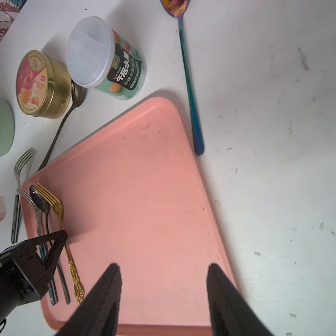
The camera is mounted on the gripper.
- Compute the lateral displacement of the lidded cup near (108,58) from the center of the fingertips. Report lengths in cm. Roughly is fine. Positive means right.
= -6
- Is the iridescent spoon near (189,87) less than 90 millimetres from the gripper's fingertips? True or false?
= false
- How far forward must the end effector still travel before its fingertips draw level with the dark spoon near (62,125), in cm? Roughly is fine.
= 26
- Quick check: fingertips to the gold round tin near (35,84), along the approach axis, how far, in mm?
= 267
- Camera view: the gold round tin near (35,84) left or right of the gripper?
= left
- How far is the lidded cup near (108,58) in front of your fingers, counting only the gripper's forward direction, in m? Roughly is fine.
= 0.16
